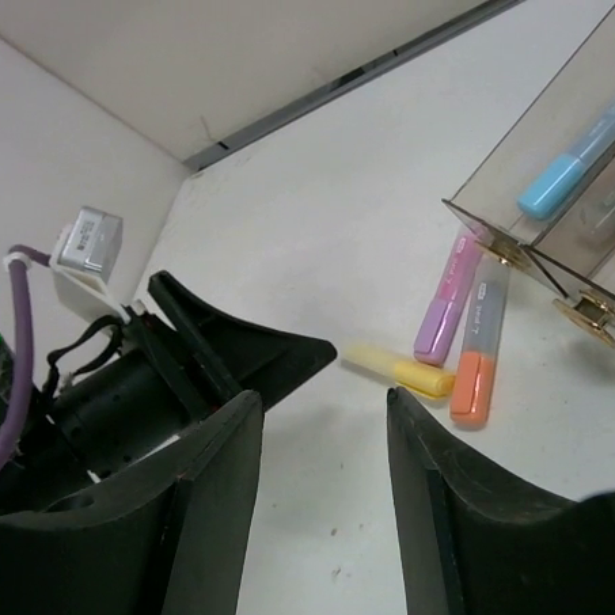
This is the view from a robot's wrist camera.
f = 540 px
Q1. What's the orange highlighter @ [474, 379]'s width in millimeters? A rough figure will do.
A1. 22 mm.

Q2. Please report the distance between the lens and the blue highlighter @ [550, 189]. [millimeters] A rough figure will do.
A2. 348 mm.

Q3. What's the range from the camera to the yellow highlighter @ [429, 380] in millimeters? A rough figure will do.
A3. 350 mm.

Q4. From the camera, how far is the purple highlighter @ [441, 319] in millimeters? A rough figure will do.
A4. 370 mm.

